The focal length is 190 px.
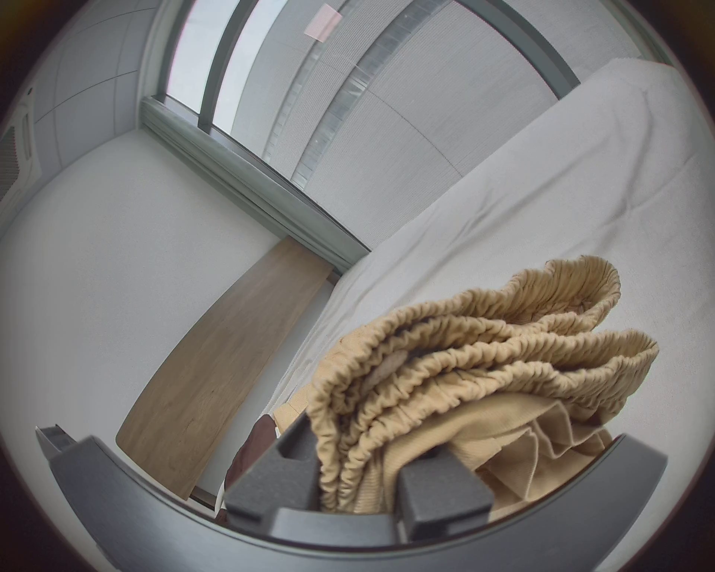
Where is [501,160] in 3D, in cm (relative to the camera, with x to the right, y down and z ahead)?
(45.5, -39.6, 44.5)

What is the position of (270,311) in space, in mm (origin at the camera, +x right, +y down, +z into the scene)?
(-451, 127, 964)

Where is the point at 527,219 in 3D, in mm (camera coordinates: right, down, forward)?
(276, -108, 236)

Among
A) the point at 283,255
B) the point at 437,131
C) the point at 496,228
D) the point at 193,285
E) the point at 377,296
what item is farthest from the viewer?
the point at 283,255

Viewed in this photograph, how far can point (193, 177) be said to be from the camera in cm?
104.1

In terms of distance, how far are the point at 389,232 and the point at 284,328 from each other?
0.79 meters

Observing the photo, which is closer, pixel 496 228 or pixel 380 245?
pixel 496 228

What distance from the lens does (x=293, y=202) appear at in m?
1.05

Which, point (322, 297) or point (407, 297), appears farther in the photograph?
point (322, 297)

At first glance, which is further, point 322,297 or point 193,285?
point 322,297

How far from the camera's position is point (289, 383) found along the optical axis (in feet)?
2.21

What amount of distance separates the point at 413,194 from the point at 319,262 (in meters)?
0.72

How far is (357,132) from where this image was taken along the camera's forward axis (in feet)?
2.60

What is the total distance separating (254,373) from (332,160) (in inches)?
45.17

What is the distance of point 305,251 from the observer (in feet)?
4.12

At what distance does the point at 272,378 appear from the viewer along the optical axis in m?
0.83

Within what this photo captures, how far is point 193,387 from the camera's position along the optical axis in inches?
24.09

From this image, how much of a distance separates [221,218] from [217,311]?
2.191 ft

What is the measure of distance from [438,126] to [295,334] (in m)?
1.24

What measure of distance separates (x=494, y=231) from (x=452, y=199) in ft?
1.22

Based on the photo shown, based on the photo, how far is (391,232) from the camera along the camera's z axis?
1084mm

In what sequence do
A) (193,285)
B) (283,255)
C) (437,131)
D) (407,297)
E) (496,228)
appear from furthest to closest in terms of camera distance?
1. (283,255)
2. (193,285)
3. (437,131)
4. (407,297)
5. (496,228)

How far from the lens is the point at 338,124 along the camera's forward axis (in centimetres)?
79.0
